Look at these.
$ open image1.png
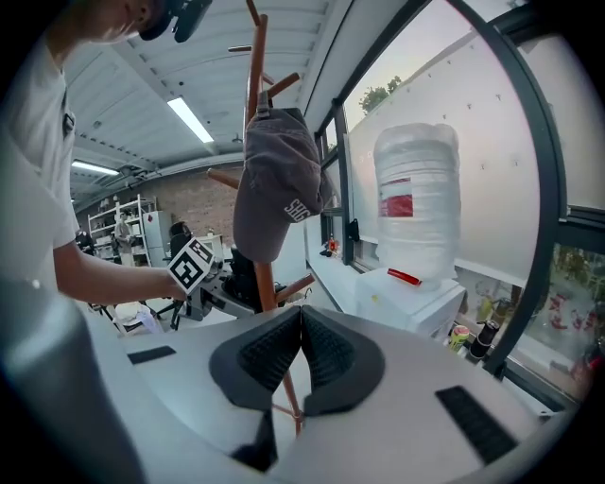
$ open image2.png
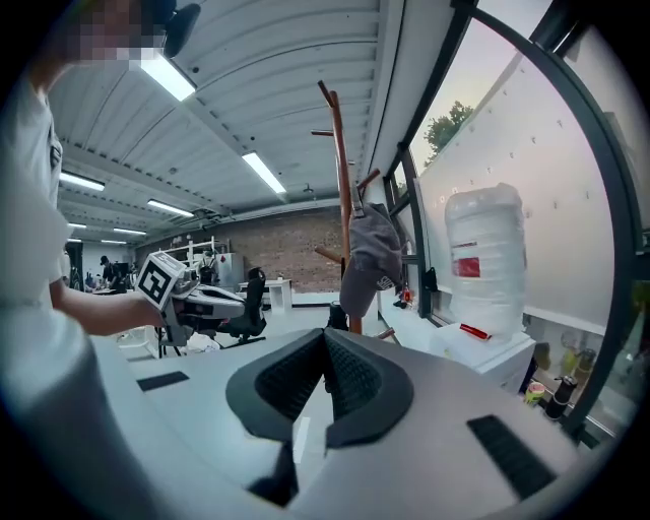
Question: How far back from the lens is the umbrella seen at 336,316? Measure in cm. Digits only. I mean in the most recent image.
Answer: 35.9

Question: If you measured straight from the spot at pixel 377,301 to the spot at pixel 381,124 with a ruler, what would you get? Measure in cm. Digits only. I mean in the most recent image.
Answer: 268.9

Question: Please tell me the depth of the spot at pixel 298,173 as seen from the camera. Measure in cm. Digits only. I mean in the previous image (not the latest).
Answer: 16.8

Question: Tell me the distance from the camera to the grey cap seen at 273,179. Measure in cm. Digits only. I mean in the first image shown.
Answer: 17.0

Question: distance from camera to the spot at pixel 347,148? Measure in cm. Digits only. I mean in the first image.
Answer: 154.2

